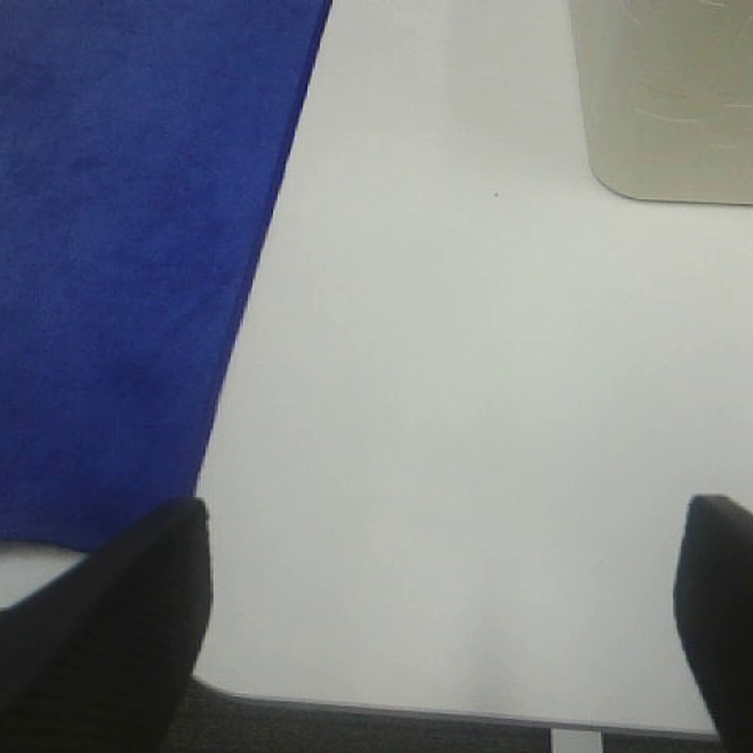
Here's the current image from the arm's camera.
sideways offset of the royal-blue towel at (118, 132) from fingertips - Left: 18 centimeters.
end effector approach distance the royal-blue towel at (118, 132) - 37 centimeters.
